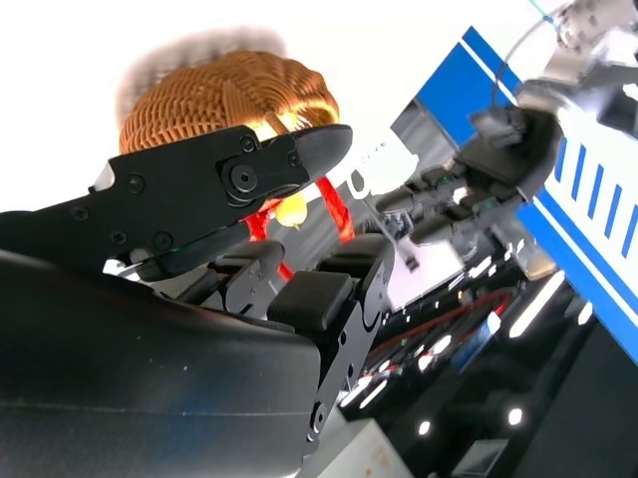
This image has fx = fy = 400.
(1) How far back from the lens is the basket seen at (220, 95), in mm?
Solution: approx. 256 mm
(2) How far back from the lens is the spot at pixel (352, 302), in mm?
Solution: approx. 126 mm
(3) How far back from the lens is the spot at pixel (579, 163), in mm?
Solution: approx. 1005 mm
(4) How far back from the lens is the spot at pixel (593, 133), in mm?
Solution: approx. 957 mm
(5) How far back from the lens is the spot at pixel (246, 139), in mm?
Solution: approx. 91 mm
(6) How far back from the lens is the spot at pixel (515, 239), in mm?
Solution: approx. 1462 mm
